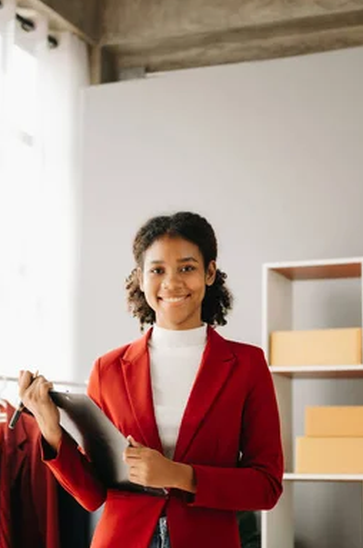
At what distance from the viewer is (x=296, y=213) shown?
462 centimetres

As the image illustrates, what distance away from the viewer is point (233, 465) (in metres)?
2.39

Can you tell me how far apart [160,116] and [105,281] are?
30.2 inches

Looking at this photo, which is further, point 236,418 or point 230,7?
point 230,7

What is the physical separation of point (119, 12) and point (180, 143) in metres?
0.76

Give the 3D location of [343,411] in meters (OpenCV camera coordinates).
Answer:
(0.58, 0.49, 3.94)

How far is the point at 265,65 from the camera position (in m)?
4.79

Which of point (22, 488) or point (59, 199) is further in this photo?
point (59, 199)

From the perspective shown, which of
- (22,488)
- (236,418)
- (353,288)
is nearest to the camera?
(236,418)

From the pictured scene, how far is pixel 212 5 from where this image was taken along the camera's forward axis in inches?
197

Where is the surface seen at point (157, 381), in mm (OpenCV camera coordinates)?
(-52, 238, 2465)

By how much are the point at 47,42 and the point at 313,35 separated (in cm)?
117

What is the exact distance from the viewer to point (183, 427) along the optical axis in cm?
235

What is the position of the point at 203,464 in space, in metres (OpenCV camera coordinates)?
(0.05, 0.40, 2.35)

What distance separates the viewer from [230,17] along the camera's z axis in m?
4.93

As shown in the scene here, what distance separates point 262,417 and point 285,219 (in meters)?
2.30

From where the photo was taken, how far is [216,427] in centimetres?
236

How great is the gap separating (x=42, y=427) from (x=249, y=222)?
8.23 ft

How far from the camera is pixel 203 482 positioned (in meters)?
2.23

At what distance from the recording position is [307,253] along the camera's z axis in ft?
15.0

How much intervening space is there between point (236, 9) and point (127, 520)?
316 cm

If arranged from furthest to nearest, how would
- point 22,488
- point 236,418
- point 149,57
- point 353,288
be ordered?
1. point 149,57
2. point 353,288
3. point 22,488
4. point 236,418

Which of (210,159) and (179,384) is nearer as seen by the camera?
(179,384)
